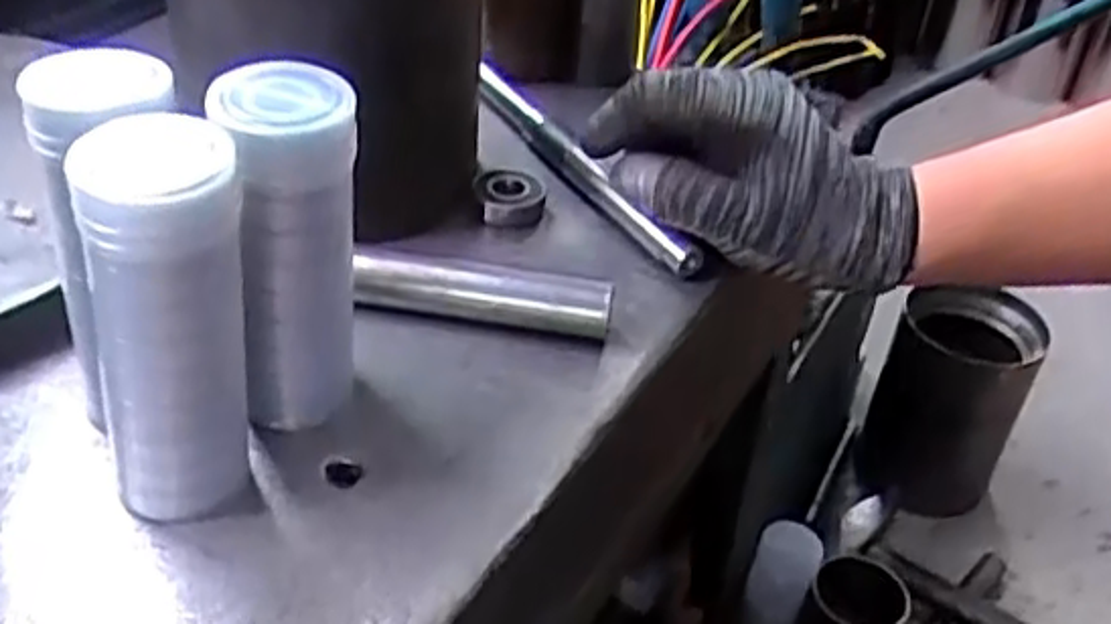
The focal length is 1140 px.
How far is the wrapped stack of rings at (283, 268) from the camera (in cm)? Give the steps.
Edges: (267, 60), (320, 425)
Actual size ≈ 11.8 cm
Size in the image = √((320 − 267)² + (425 − 60)²) = 369 px
Depth = focal length × actual size ÷ size in the image = 1140 × 11.8 ÷ 369 = 36.5 cm
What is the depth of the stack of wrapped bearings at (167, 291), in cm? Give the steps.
Edges: (142, 114), (207, 513)
Actual size ≈ 11.9 cm
Size in the image = √((207 − 142)² + (513 − 114)²) = 404 px
Depth = focal length × actual size ÷ size in the image = 1140 × 11.9 ÷ 404 = 33.6 cm
